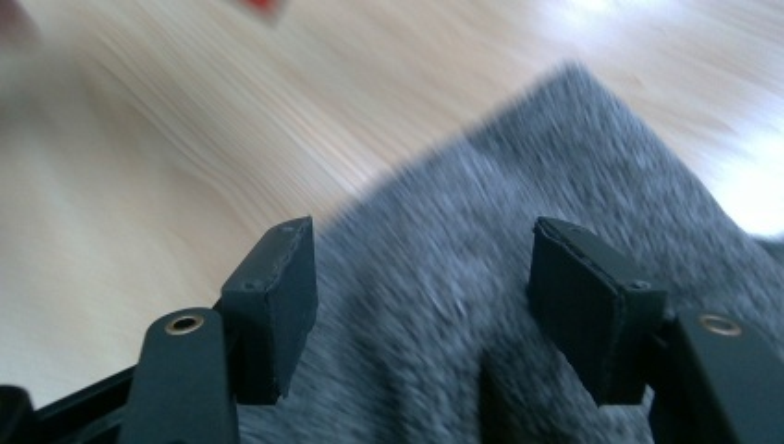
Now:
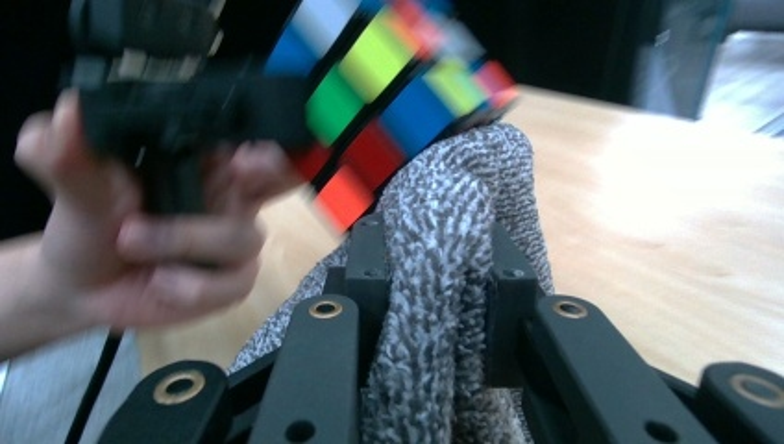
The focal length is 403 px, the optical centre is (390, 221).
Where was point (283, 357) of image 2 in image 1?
on the gripper
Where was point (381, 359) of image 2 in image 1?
moved
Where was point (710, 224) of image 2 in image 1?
[631, 26]
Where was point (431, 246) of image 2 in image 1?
moved
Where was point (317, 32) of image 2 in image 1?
out of view
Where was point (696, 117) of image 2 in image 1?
out of view
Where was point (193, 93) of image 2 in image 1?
out of view
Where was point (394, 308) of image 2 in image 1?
moved
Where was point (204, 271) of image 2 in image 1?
out of view
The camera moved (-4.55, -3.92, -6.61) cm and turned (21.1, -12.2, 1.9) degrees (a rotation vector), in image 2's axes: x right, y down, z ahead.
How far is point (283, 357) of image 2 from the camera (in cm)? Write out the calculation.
In image 1: it moves with the camera, so can't triangulate
Depth ≈ 5.8 cm
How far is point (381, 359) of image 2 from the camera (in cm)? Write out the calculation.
In image 1: it moved, so can't triangulate
Depth ≈ 7.1 cm
